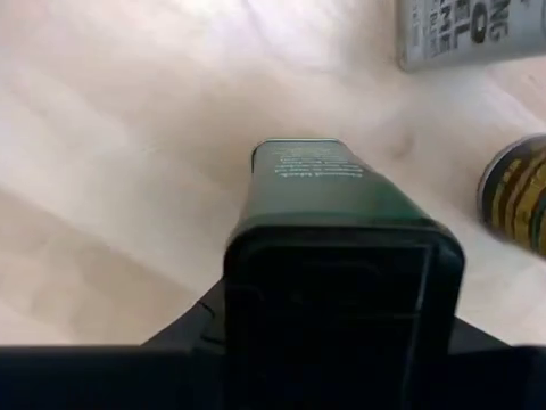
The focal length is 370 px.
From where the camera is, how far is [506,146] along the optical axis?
0.495 ft

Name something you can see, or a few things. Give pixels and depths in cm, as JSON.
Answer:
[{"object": "dark green spice tin", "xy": [340, 244], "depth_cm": 5.3}]

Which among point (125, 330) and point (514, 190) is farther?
point (125, 330)

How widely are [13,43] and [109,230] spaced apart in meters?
0.07

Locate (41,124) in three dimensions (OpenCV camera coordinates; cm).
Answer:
(-8.7, -3.0, 13.7)

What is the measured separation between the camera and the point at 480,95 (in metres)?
0.14

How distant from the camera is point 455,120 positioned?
146 mm

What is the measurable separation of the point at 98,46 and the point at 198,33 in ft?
0.12

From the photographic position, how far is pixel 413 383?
6.0cm

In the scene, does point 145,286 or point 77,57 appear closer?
point 77,57

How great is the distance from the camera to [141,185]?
145 millimetres

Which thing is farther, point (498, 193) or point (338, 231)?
point (498, 193)

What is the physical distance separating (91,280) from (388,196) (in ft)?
0.44

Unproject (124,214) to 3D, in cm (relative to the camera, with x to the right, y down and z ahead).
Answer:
(-6.0, 0.4, 14.8)

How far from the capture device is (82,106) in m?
0.14

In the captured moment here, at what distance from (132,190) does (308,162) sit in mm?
80

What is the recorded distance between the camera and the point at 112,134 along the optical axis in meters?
0.14

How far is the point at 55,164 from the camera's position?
14.1 cm
